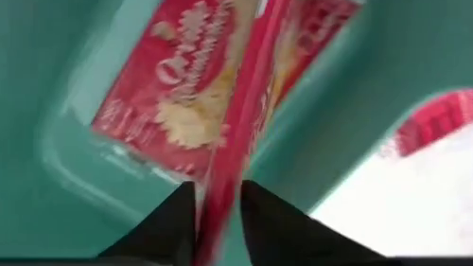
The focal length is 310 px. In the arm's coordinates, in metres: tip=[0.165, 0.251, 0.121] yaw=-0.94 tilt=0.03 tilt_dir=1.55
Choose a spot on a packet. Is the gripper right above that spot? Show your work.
Packet: pixel (161, 114)
Going straight down, the gripper lands at: (219, 199)
Gap right in the picture ≈ -0.033 m
Gap up in the picture ≈ 0.006 m
Picture right, in the arm's axes = (cos(yaw), sin(yaw)) = (cos(-0.94), sin(-0.94)) = (0.590, -0.808)
Picture up, in the arm's axes = (-sin(yaw), cos(yaw)) = (0.808, 0.590)
Move = gap right * picture right + gap up * picture up = -0.033 * (0.590, -0.808) + 0.006 * (0.808, 0.590) = (-0.015, 0.030) m
Target = tip + move = (0.165, 0.251) + (-0.015, 0.030) = (0.150, 0.281) m
Length of the move = sqrt((-0.015)^2 + 0.030^2) = 0.034 m
Lined up (within 0.02 m)? 0.034 >= 0.02, so no
